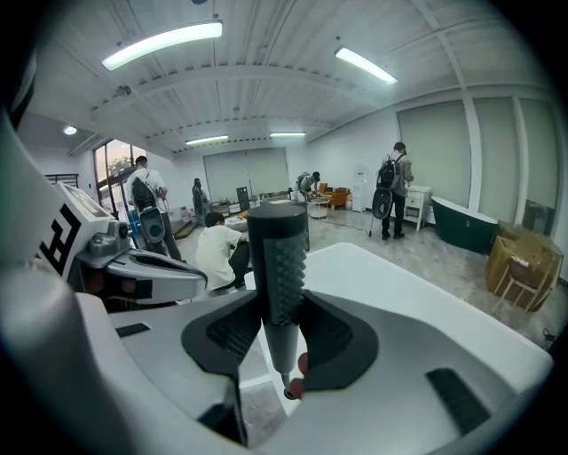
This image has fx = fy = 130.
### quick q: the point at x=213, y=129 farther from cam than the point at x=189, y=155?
No

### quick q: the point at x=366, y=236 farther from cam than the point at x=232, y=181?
No

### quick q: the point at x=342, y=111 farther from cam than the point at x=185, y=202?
No

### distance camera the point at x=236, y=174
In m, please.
Roughly 5.07 m.

